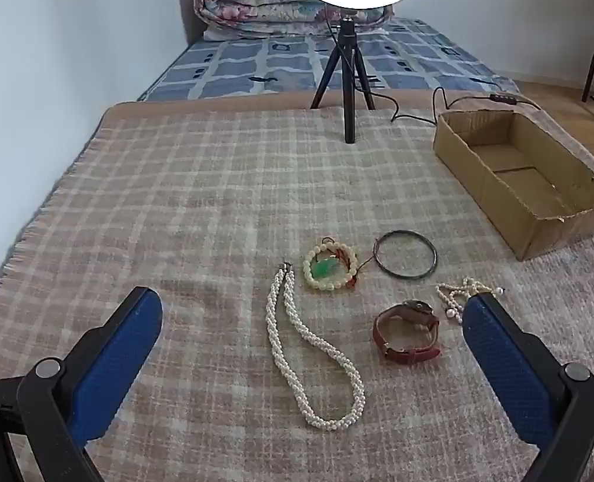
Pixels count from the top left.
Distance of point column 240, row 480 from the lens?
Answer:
Roughly 23.0cm.
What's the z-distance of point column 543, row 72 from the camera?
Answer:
Roughly 164.9cm.
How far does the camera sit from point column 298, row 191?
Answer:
Roughly 47.1cm.
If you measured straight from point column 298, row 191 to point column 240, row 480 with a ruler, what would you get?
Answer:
Roughly 34.9cm.
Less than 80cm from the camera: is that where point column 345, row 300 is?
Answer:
Yes.
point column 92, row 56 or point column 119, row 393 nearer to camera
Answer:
Point column 119, row 393.
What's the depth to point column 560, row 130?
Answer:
Roughly 57.4cm.
